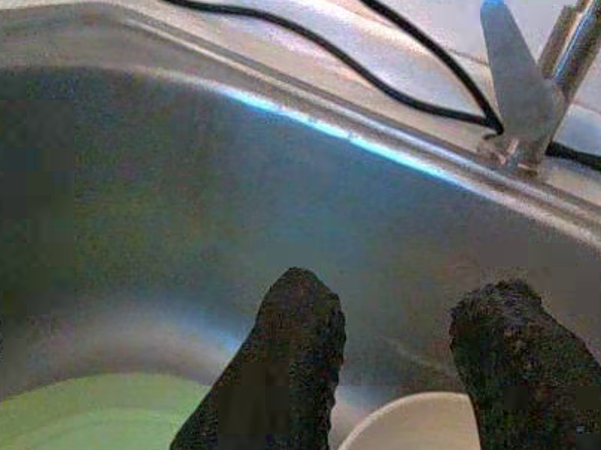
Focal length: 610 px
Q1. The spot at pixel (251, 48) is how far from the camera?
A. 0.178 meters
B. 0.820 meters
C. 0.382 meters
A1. C. 0.382 meters

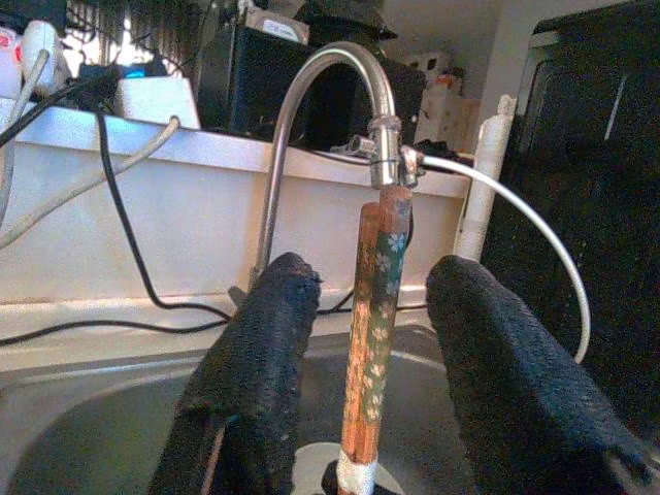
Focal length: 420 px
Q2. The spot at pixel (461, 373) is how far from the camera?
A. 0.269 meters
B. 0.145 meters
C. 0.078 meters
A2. C. 0.078 meters

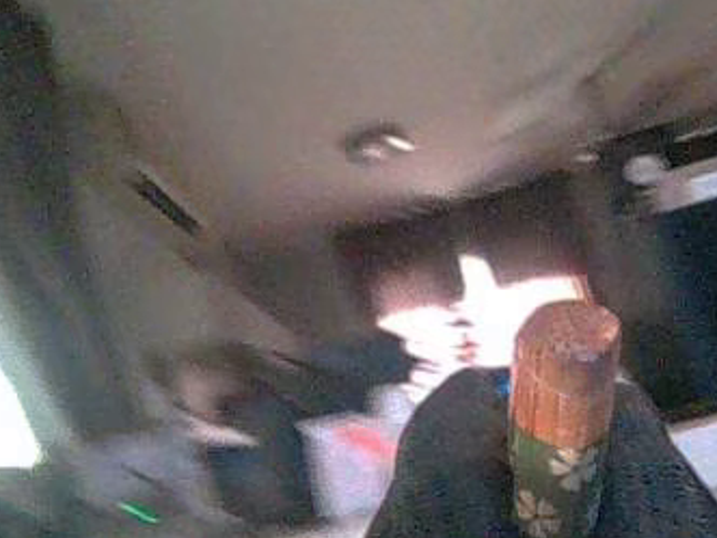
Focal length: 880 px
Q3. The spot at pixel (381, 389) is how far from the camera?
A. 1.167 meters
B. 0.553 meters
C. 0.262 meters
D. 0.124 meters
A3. B. 0.553 meters

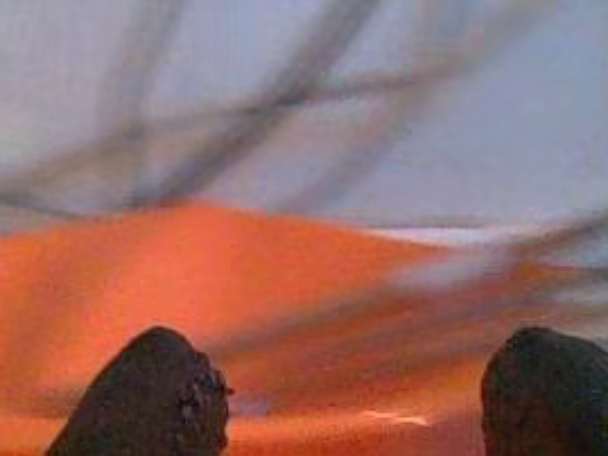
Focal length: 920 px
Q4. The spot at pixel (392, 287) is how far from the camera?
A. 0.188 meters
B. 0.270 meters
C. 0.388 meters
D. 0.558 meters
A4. B. 0.270 meters

